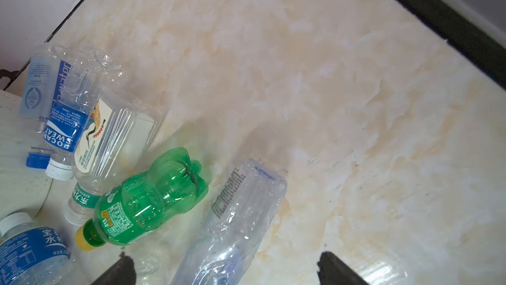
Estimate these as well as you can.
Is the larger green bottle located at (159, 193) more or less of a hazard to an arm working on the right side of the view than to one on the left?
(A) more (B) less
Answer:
(B) less
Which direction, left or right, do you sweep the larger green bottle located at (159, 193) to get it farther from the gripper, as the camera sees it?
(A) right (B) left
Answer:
(B) left
